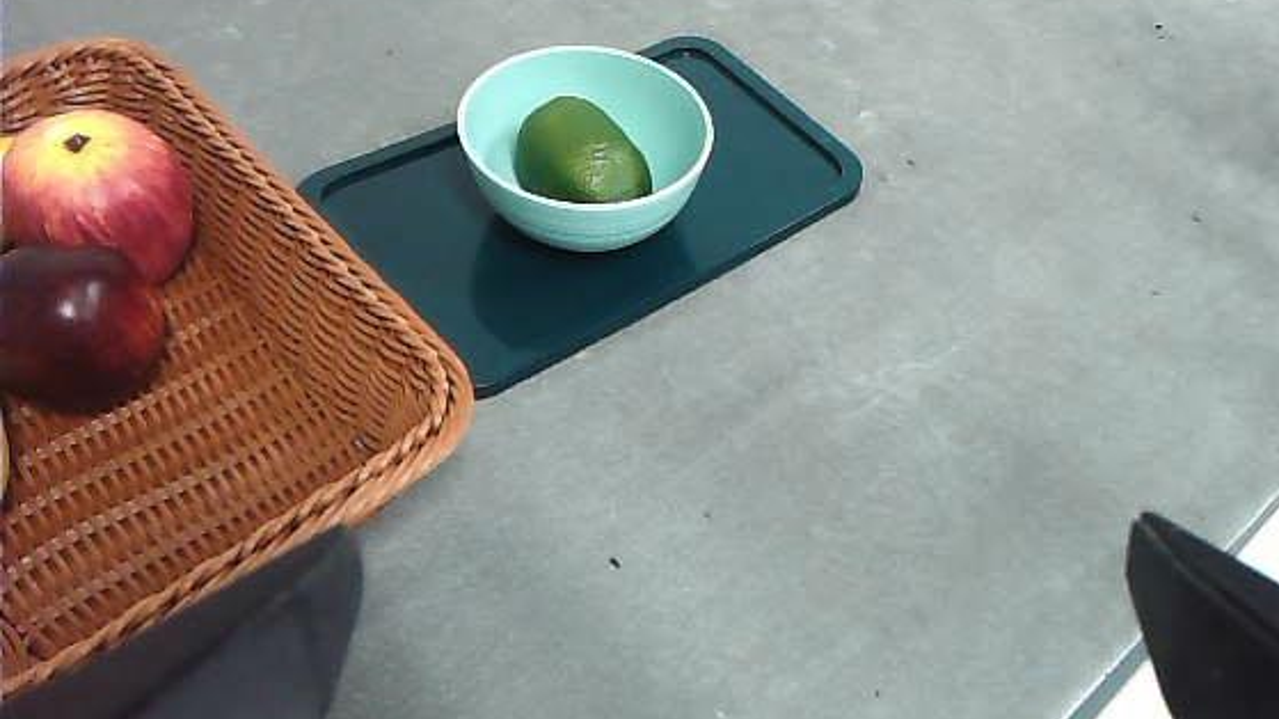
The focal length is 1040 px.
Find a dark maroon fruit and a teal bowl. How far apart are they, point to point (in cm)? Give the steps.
Dark maroon fruit: pixel (74, 324), depth ~ 38.2 cm
Teal bowl: pixel (566, 223), depth ~ 48.3 cm
Difference across the image ~ 16.7 cm
Depth difference = 48.3 - 38.2 = 10.1 cm
Total distance = sqrt(difference across the image**2 + depth difference**2) = sqrt(16.7**2 + 10.1**2) = 19.5 cm
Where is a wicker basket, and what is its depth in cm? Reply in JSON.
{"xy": [255, 438], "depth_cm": 42.1}
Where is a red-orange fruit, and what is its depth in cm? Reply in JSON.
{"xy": [99, 191], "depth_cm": 41.4}
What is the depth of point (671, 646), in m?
0.395
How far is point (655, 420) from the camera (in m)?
0.463
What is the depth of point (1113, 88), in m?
0.678
